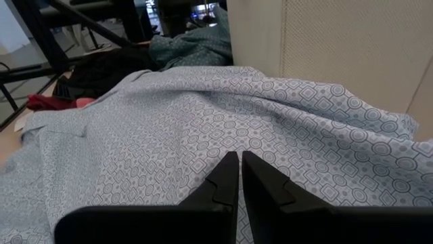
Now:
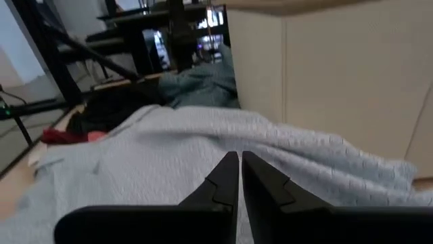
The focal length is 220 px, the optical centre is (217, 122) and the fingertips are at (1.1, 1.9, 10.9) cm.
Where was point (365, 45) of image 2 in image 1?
out of view
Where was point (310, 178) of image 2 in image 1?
[307, 131]
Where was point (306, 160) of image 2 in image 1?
[304, 113]
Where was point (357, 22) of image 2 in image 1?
out of view
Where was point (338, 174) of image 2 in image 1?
[338, 125]
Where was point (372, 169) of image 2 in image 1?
[375, 119]
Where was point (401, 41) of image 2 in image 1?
out of view
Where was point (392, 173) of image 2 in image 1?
[395, 124]
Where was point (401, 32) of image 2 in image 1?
out of view
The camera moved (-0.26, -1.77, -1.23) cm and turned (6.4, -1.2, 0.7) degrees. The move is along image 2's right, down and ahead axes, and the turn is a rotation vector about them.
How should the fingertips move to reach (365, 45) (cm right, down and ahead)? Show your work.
In image 1: out of view, so can't triangulate
Depth by eye ≈ 18.7 cm
Right of the camera = (x − centre x) × depth / focal length = (365 − 217) × 18.7 / 220 = 12.6 cm
Down from the camera = (y − centre y) × depth / focal length = (45 − 122) × 18.7 / 220 = -6.5 cm
Offset = (right, down, depth) − fingertips = (12.6, -6.5, 18.7) − (1.1, 1.9, 10.9) = (11.5, -8.4, 7.8) cm
Between the fingers? no
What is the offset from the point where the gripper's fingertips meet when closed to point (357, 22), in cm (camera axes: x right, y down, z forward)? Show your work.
In image 1: out of view, so can't triangulate
Depth by eye ≈ 17.7 cm
Right of the camera = (x − centre x) × depth / focal length = (357 − 217) × 17.7 / 220 = 11.3 cm
Down from the camera = (y − centre y) × depth / focal length = (22 − 122) × 17.7 / 220 = -8.0 cm
Offset = (right, down, depth) − fingertips = (11.3, -8.0, 17.7) − (1.1, 1.9, 10.9) = (10.2, -9.9, 6.8) cm
Between the fingers? no
